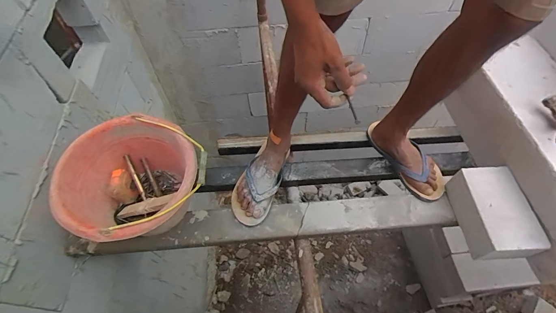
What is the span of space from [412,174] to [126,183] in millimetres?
774

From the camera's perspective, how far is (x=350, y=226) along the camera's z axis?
789 millimetres

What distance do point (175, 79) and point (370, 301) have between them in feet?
7.001

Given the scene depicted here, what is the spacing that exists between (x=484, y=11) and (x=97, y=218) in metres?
0.928

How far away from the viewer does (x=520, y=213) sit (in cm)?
70.1

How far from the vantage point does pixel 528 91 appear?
30.16 inches

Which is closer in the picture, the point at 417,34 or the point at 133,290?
the point at 133,290

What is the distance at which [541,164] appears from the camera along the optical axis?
694mm

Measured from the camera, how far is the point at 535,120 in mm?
707

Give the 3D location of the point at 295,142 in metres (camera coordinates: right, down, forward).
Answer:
(0.052, -0.044, 0.919)

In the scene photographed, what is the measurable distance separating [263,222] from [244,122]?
138.9 cm

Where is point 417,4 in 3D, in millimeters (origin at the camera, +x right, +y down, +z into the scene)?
(622, -677, 1350)

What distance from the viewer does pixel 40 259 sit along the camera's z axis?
0.733 meters

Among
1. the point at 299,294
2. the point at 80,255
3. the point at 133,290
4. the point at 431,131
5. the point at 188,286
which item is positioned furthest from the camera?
the point at 299,294

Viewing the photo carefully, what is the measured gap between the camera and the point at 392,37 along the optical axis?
1.432 meters

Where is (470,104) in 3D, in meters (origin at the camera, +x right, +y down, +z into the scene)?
(0.598, -0.161, 0.941)

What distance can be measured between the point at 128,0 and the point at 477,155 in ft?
4.865

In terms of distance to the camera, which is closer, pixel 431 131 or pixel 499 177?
pixel 499 177

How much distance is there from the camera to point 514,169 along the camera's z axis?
748mm

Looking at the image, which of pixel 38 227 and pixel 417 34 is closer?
pixel 38 227

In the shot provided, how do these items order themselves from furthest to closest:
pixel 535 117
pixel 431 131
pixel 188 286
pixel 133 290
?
pixel 188 286 → pixel 133 290 → pixel 431 131 → pixel 535 117

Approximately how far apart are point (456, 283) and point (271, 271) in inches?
52.80

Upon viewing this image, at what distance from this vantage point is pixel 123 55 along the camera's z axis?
127.9cm
